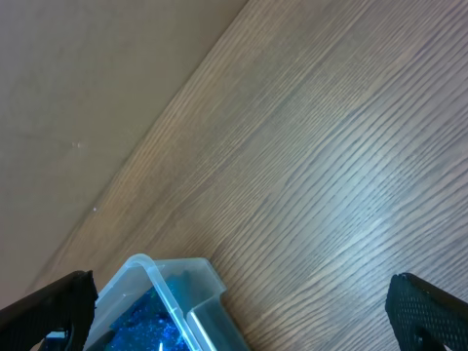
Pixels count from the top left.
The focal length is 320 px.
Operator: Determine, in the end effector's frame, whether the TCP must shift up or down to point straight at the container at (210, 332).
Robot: The gripper should go down.
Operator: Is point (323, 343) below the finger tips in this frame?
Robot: Yes.
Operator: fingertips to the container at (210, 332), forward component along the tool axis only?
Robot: Estimated 20.1 centimetres.
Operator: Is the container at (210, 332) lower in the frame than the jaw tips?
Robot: Yes.
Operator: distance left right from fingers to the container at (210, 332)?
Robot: I'd say 4.0 centimetres left.
